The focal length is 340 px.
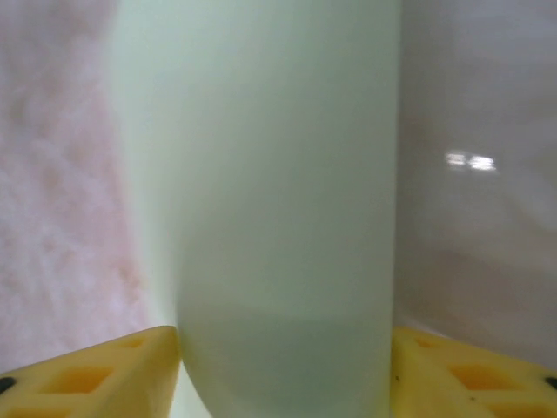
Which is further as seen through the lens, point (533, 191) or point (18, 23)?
point (18, 23)

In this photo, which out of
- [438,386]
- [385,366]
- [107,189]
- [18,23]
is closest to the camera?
[438,386]

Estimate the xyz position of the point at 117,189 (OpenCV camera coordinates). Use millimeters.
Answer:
(-84, -12, 178)

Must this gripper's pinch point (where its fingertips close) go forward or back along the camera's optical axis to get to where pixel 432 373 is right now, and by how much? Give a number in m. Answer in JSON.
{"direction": "back", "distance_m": 0.028}

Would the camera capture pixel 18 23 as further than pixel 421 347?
Yes

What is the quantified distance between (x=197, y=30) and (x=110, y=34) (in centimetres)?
8.7

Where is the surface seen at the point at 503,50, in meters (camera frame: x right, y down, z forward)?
(0.052, -0.037, 0.078)

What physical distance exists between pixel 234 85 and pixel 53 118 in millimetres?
167

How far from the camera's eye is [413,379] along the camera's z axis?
0.237ft

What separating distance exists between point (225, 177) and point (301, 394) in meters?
0.06

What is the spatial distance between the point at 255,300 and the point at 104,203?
13.5 cm

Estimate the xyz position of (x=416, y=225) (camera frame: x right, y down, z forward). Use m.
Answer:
(0.039, 0.003, 0.097)

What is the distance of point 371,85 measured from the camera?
0.291 feet

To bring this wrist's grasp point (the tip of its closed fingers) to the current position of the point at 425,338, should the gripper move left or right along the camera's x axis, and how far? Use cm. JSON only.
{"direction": "right", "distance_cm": 3.4}

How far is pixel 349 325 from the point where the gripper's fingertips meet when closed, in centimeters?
1.9

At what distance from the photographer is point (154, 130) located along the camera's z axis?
0.12 metres

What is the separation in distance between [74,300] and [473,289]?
24.5 cm

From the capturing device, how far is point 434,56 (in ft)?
0.28

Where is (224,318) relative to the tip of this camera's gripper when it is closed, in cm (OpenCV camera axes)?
(-1.6, -0.6, 0.1)

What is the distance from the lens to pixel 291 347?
0.09m

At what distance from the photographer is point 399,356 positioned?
80 mm

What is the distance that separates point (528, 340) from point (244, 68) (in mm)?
102

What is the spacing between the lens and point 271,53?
89 millimetres

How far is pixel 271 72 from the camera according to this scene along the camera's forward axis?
0.09 m

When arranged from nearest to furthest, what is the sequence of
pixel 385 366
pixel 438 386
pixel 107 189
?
1. pixel 438 386
2. pixel 385 366
3. pixel 107 189

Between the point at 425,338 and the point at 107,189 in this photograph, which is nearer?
the point at 425,338

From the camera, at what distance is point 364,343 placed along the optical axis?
9.0 cm
